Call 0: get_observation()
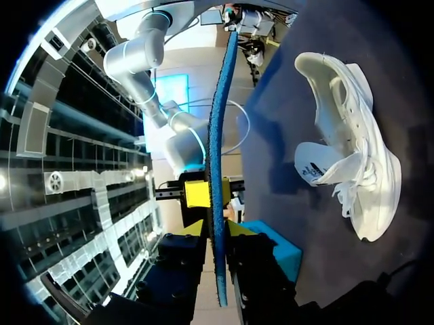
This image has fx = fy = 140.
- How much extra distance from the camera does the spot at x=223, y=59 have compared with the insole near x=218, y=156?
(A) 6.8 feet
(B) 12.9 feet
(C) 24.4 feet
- (A) 6.8 feet
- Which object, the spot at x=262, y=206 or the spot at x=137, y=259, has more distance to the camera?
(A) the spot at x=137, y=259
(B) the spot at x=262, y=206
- (A) the spot at x=137, y=259
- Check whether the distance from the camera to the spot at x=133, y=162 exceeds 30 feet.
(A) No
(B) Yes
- (A) No
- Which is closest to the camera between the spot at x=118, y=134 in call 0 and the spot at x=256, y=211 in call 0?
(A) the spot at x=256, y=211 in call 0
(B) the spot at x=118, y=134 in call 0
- (A) the spot at x=256, y=211 in call 0
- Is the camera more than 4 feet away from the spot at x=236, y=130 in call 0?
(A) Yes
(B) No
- (A) Yes
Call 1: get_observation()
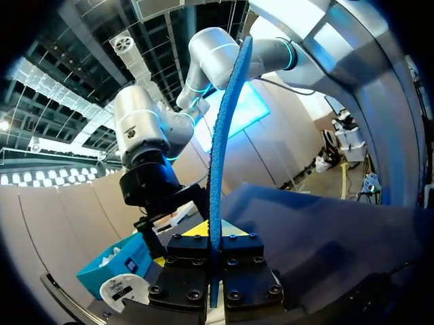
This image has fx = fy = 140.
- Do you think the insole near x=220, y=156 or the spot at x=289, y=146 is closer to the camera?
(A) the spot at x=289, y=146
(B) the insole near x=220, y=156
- (B) the insole near x=220, y=156
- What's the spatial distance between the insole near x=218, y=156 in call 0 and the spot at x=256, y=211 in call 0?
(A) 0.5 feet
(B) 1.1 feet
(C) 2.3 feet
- (C) 2.3 feet
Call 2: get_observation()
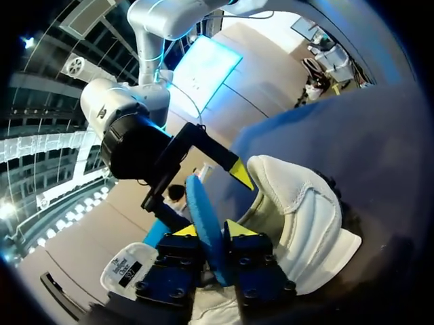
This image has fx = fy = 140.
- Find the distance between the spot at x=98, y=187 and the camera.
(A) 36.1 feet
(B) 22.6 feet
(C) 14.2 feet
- (C) 14.2 feet
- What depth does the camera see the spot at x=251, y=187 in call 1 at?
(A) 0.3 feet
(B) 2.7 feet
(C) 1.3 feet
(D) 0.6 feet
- (B) 2.7 feet
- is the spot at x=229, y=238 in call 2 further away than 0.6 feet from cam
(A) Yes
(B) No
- (B) No
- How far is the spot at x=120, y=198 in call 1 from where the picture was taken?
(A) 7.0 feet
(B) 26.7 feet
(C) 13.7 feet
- (A) 7.0 feet
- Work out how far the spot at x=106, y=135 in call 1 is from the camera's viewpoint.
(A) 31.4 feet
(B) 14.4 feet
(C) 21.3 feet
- (B) 14.4 feet
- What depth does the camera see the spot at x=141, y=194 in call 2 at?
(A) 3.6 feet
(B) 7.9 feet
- (B) 7.9 feet
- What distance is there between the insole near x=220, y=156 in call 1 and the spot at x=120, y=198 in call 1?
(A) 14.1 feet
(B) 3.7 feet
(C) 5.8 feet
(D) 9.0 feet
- (D) 9.0 feet
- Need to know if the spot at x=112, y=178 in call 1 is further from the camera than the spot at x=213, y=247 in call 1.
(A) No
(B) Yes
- (B) Yes
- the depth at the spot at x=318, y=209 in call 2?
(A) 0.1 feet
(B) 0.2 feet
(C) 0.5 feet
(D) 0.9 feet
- (B) 0.2 feet
